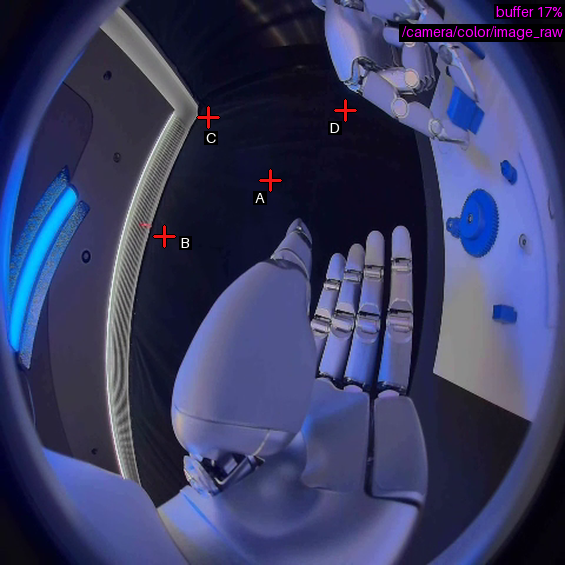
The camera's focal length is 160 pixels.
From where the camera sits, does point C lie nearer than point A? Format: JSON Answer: {"value": false}
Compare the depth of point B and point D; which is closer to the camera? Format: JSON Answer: {"value": "point D"}
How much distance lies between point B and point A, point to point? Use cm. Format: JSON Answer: {"value_cm": 82.5}
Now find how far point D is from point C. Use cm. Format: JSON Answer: {"value_cm": 124.4}
